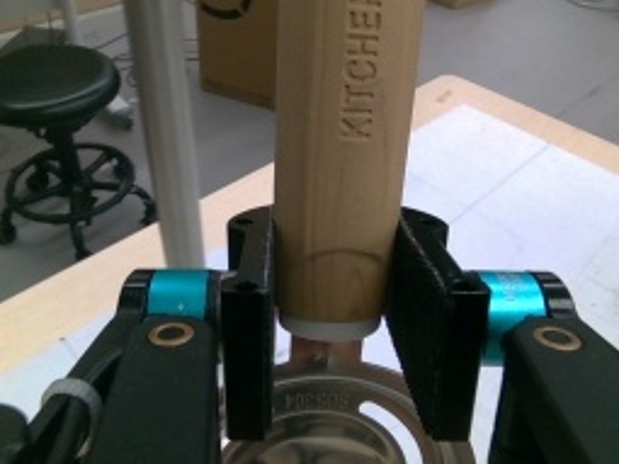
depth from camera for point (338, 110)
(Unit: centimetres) 8.3 centimetres
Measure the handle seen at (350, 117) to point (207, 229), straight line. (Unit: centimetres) 46.2 centimetres
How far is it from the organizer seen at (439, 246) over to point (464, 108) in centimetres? I can't see the organizer here.
